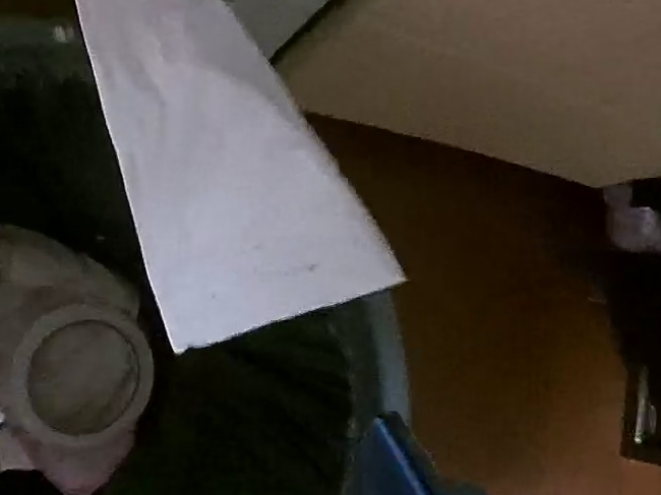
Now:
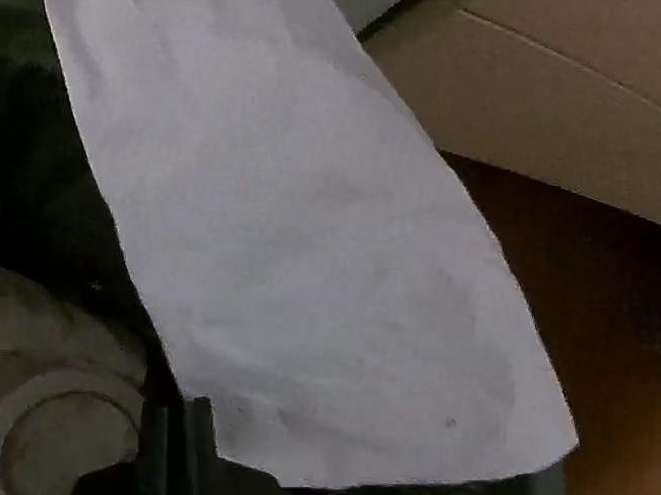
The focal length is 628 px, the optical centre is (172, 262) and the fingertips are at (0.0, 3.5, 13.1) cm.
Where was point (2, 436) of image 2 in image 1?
[29, 358]
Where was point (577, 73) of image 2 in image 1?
[466, 59]
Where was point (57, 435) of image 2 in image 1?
[73, 358]
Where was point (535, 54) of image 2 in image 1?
[429, 46]
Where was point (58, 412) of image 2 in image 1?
[74, 337]
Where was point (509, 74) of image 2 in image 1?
[415, 64]
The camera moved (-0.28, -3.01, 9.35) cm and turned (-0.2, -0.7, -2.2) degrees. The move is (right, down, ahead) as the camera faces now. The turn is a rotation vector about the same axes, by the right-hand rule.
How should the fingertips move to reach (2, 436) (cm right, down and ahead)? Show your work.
Match in image 1: (29, 358)
Lens distortion: too large to triangulate
Depth ≈ 29.6 cm
Right of the camera ≈ -8.5 cm
Down from the camera ≈ 8.7 cm
Offset = (right, down, depth) - fingertips = (-8.5, 8.7, 29.6) - (0.0, 3.5, 13.1) = (-8.5, 5.2, 16.5) cm
Would closing now pinch that exact spot? no
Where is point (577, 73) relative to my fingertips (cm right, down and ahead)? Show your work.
Match in image 1: (466, 59)
Lens distortion: too large to triangulate
Depth ≈ 23.3 cm
Right of the camera ≈ 18.4 cm
Down from the camera ≈ -8.6 cm
Offset = (right, down, depth) - fingertips = (18.4, -8.6, 23.3) - (0.0, 3.5, 13.1) = (18.4, -12.1, 10.2) cm
Would closing now pinch that exact spot? no
